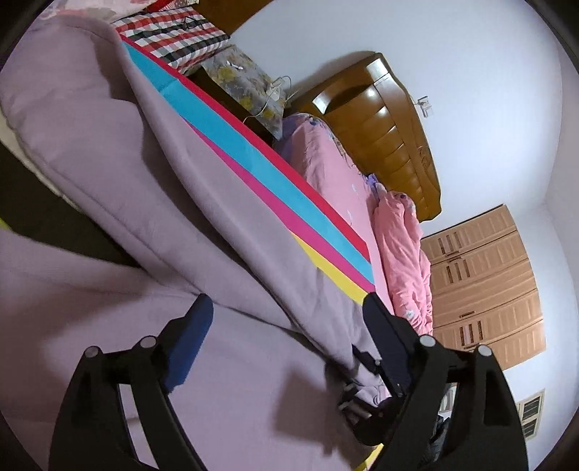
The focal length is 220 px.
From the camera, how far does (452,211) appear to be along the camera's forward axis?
6.755 feet

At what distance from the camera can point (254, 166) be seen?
0.933ft

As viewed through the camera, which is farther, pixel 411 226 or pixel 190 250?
pixel 411 226

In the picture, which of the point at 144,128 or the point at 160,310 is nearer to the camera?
the point at 160,310

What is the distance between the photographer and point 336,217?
46.3 cm

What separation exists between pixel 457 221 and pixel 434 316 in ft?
3.928

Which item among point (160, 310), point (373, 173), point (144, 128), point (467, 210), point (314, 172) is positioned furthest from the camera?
point (467, 210)

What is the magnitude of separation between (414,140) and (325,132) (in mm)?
763

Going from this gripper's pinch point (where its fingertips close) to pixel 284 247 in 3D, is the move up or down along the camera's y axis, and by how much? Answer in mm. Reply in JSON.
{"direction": "up", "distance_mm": 27}

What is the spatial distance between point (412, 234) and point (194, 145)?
122.6 cm

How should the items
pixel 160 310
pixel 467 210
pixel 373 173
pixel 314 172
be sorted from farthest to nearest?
pixel 467 210 → pixel 373 173 → pixel 314 172 → pixel 160 310

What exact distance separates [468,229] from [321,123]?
2.383m

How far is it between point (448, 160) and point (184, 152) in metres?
2.101

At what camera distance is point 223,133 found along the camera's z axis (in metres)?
0.256

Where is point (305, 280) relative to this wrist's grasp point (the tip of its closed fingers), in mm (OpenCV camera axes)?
(17, 5, 80)

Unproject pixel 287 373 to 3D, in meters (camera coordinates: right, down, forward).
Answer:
(-0.001, 0.132, 0.191)

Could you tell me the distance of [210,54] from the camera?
0.677 metres

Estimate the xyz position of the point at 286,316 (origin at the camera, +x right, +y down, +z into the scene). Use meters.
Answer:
(-0.002, 0.071, 0.194)

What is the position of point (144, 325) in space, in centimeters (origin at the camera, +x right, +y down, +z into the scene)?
(-8.9, 5.4, 11.0)

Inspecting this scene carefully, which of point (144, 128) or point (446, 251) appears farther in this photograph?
point (446, 251)

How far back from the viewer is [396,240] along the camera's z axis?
105.0cm

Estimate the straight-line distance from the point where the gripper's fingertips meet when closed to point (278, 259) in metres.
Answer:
0.062

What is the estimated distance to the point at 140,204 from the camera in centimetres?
12.8

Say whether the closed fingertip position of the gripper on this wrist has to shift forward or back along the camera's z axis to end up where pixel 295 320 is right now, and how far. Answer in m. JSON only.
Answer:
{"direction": "forward", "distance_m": 0.066}

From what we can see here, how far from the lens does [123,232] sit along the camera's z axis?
0.114 metres

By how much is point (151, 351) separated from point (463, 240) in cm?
302.7

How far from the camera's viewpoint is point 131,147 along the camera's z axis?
13.1 cm
